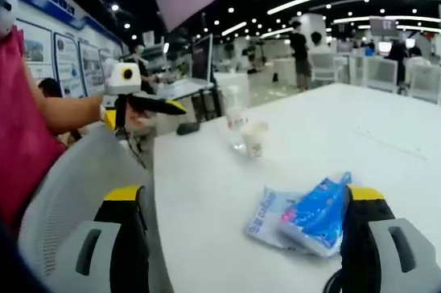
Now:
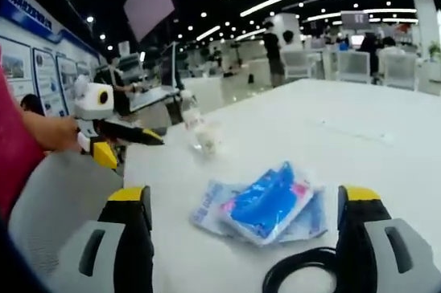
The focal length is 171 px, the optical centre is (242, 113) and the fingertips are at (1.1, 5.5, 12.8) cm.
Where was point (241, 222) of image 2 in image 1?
[308, 235]
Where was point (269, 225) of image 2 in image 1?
[332, 235]
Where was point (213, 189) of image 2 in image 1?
[268, 197]
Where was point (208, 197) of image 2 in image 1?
[263, 206]
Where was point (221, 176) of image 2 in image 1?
[272, 182]
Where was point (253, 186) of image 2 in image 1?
[309, 195]
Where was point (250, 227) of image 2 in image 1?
[316, 238]
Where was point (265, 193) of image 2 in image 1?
[330, 204]
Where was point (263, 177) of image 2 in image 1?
[319, 186]
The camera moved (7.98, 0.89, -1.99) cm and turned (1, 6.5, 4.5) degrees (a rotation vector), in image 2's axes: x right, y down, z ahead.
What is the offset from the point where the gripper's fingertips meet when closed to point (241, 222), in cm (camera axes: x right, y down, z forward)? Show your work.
In image 1: (308, 235)
Lens distortion: too large to triangulate
Estimated depth ≈ 19.2 cm
Right of the camera ≈ -0.2 cm
Down from the camera ≈ 14.4 cm
Offset = (right, down, depth) - fingertips = (-0.2, 14.4, 19.2) - (1.1, 5.5, 12.8) = (-1.3, 8.9, 6.4) cm
Would the fingertips close on that exact spot? no
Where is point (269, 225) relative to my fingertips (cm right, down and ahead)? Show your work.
In image 1: (332, 235)
Lens distortion: too large to triangulate
Estimated depth ≈ 19.5 cm
Right of the camera ≈ 3.8 cm
Down from the camera ≈ 15.2 cm
Offset = (right, down, depth) - fingertips = (3.8, 15.2, 19.5) - (1.1, 5.5, 12.8) = (2.7, 9.7, 6.7) cm
Would the fingertips close on that exact spot? no
